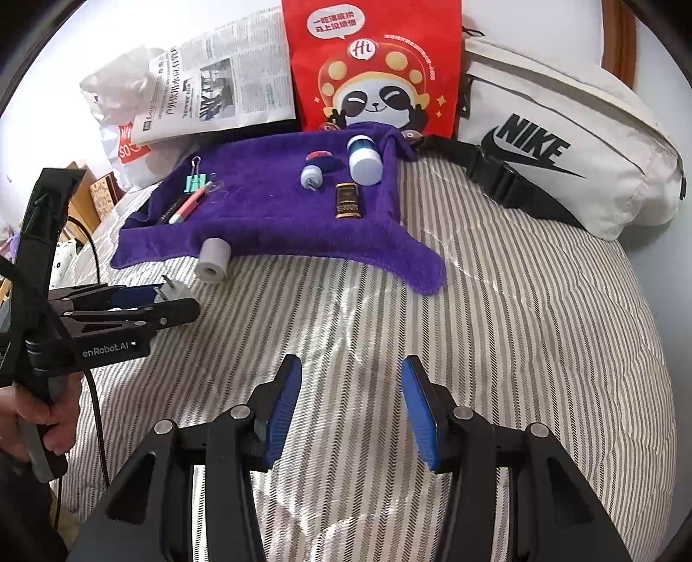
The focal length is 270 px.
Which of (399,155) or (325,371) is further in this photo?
(399,155)

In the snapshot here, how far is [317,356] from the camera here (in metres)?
0.171

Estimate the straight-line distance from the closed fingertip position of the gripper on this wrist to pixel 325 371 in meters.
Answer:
0.042

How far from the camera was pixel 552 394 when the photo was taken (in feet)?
0.444

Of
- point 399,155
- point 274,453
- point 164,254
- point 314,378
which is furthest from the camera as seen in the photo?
point 399,155

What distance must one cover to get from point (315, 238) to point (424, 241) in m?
0.095

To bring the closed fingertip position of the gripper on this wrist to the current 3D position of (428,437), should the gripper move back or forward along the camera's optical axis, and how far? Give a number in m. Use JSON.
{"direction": "back", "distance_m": 0.059}

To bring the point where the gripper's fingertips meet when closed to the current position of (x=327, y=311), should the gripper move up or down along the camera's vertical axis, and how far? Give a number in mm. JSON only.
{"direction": "up", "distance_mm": 23}

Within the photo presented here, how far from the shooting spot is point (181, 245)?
0.229 meters

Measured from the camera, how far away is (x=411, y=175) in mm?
295

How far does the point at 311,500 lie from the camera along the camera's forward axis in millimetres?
115

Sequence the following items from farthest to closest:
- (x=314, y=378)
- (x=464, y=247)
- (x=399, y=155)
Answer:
1. (x=399, y=155)
2. (x=464, y=247)
3. (x=314, y=378)

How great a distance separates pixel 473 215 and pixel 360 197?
12.0cm

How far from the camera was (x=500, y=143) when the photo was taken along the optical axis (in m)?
0.259

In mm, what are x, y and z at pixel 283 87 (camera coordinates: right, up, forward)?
(-95, 289, 281)

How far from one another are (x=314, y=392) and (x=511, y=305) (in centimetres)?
15.8

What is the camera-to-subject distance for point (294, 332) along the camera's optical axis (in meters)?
0.183

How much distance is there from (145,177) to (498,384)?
0.613 metres

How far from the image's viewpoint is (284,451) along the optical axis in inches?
5.26

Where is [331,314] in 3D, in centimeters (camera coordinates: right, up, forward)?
(-1.4, -1.5, 18.9)

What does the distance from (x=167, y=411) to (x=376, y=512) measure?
158 mm

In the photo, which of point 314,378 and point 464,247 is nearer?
point 314,378

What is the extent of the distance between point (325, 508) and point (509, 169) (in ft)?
1.097

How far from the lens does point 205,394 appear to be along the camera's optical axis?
0.157m

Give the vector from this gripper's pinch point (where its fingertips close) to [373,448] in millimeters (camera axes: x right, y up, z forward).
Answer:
(12, -52, 4)

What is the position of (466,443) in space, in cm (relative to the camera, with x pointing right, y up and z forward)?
(3.3, -4.3, 6.2)

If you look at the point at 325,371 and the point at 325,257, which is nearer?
the point at 325,371
